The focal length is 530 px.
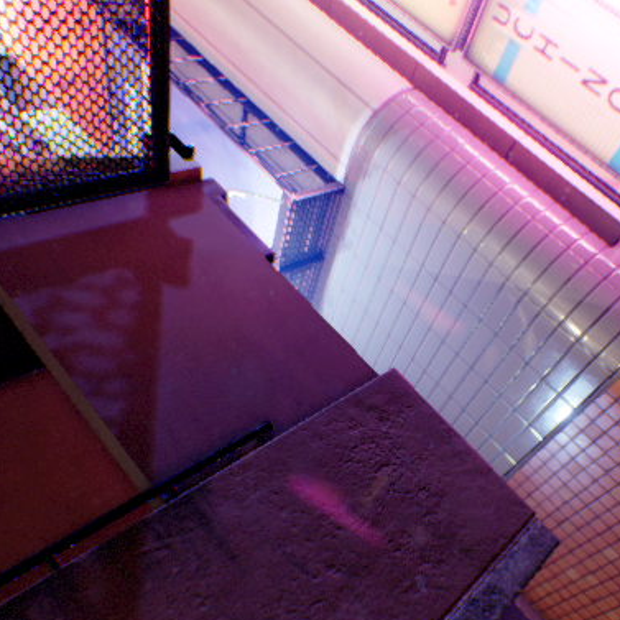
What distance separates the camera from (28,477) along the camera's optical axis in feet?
11.1

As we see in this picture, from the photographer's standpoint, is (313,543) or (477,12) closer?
(313,543)

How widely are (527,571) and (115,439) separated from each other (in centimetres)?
194

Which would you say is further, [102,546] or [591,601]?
[591,601]

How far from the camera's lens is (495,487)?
2405mm

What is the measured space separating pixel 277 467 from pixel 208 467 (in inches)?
12.3

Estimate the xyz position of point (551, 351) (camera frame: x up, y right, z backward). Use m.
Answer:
(-0.50, 2.94, -6.04)

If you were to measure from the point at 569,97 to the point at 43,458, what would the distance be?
6.93 meters

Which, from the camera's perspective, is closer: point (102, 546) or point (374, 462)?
point (102, 546)

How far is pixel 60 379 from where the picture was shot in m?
2.75

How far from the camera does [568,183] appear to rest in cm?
622

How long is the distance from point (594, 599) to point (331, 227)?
270 inches

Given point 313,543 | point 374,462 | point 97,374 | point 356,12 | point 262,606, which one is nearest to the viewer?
point 262,606

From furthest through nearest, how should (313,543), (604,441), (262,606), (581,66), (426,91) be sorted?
1. (426,91)
2. (581,66)
3. (604,441)
4. (313,543)
5. (262,606)

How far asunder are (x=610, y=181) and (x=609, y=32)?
194 cm

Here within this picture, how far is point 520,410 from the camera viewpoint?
21.9 feet

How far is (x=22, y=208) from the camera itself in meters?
3.09

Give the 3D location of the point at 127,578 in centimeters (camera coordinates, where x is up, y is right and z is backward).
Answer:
(-96, -65, -186)

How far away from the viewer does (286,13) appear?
8378 millimetres

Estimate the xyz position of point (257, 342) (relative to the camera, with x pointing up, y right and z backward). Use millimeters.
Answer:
(-197, -268, -2908)

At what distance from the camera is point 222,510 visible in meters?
2.09

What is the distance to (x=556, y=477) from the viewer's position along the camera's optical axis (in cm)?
652

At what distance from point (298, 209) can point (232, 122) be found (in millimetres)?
2653
